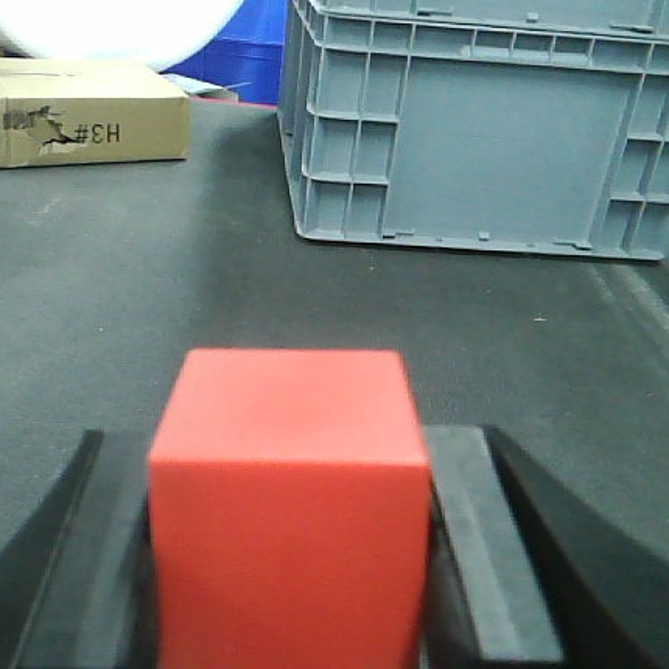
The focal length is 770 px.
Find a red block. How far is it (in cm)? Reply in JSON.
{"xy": [290, 465], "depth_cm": 8.8}
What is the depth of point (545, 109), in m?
0.744
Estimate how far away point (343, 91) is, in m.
0.734
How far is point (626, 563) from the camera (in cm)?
7.6
